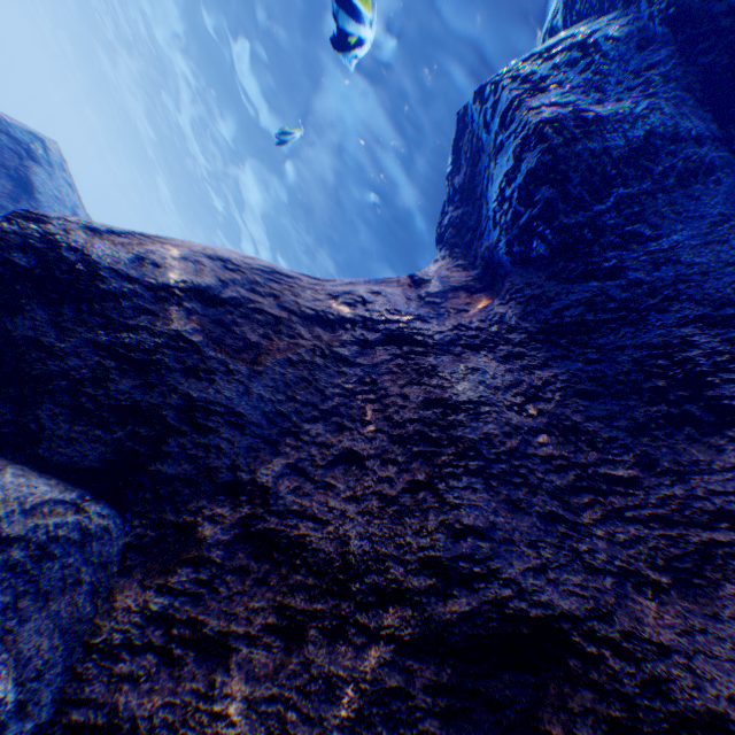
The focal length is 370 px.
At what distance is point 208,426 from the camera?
2.22 m

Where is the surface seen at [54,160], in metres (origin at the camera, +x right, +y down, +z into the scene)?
(-5.12, -3.39, 6.02)

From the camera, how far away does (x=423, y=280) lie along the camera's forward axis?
143 inches

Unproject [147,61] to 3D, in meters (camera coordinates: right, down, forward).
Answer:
(-12.85, -17.88, 21.47)

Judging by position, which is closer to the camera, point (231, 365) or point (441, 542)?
point (441, 542)

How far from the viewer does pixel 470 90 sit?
7758mm

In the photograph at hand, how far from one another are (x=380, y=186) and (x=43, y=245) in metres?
10.5

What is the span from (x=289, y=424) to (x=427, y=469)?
0.93 m

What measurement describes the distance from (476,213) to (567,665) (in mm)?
3701

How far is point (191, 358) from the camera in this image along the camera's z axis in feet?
7.54

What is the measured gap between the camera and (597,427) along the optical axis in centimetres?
217

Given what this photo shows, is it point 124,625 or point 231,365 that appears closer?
point 124,625

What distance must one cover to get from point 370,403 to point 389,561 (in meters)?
1.03

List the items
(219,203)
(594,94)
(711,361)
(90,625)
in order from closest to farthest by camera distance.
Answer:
(90,625), (711,361), (594,94), (219,203)

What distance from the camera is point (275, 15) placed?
37.0 ft

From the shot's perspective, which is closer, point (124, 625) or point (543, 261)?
point (124, 625)

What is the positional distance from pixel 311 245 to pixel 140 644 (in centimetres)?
1652

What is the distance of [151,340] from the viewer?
2271 mm

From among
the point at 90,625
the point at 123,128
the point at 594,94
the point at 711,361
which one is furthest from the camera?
the point at 123,128

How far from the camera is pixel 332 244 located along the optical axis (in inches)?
598

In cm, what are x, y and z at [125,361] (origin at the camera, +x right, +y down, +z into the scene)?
(-145, -4, 220)

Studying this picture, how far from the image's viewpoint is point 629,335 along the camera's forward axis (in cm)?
234

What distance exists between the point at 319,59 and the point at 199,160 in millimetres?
15547
